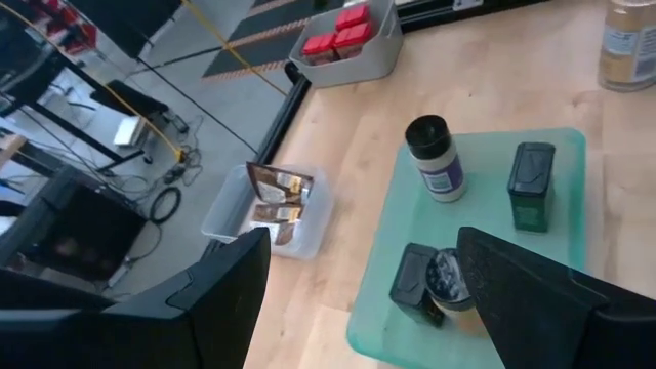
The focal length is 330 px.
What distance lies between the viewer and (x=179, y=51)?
13.640 feet

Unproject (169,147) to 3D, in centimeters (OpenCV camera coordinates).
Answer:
(-137.7, -34.6, 282.6)

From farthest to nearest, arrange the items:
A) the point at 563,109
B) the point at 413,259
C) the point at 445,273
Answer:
1. the point at 563,109
2. the point at 413,259
3. the point at 445,273

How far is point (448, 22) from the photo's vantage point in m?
0.603

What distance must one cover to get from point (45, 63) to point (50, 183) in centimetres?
100.2

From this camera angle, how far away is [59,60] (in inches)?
97.00

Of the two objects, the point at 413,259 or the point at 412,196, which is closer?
the point at 413,259

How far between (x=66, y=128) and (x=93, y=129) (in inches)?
32.50

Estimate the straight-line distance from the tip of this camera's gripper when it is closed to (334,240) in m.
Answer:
0.356

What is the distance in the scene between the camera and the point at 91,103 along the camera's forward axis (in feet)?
11.241

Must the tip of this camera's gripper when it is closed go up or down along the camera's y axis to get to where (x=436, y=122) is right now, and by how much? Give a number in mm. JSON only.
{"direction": "up", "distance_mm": 86}

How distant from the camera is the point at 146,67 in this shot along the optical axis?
440.6 centimetres

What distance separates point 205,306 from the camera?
0.215ft

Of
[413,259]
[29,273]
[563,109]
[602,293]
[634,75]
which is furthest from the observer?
[29,273]

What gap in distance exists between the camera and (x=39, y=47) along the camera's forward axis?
7.856 ft

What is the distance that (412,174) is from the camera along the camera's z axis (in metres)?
0.440

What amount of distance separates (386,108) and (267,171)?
226 millimetres

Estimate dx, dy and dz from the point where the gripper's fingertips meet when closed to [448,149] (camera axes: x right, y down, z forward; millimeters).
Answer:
(112, -59, 234)

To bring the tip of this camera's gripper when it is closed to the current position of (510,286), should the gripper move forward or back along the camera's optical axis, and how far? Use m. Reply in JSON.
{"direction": "back", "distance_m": 0.032}

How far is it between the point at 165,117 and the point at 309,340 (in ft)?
10.771

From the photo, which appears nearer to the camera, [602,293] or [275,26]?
[602,293]

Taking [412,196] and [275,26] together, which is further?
[275,26]

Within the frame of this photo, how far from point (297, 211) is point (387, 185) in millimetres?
138

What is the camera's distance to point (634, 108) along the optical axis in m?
0.368

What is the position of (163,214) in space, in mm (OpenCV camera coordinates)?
(-1175, 191, 2323)

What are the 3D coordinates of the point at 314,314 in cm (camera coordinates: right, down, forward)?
(-2.1, 15.8, 41.4)

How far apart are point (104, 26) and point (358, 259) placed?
5484 millimetres
